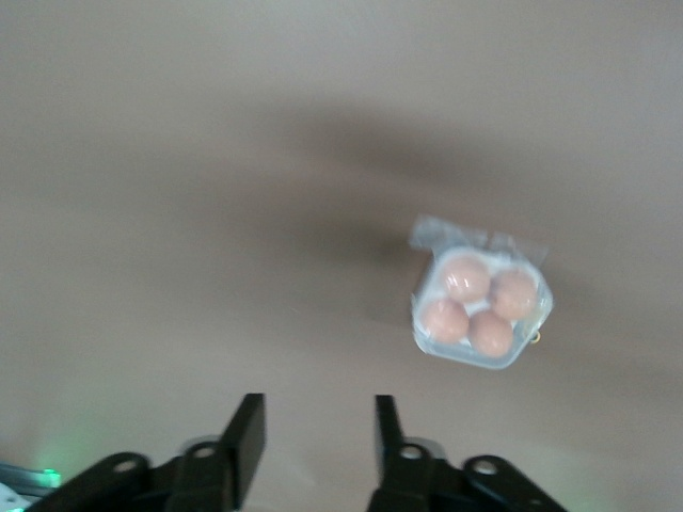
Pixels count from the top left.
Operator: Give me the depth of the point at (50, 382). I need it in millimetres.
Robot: Depth: 474 millimetres.
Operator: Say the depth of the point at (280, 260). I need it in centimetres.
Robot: Estimated at 40.3 centimetres.
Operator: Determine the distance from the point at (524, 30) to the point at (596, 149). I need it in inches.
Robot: I get 4.7 inches.
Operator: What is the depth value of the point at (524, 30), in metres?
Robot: Roughly 0.312 metres.
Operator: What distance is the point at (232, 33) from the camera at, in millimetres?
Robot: The camera is 312 millimetres from the point at (232, 33).
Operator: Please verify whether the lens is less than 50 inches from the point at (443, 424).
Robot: yes
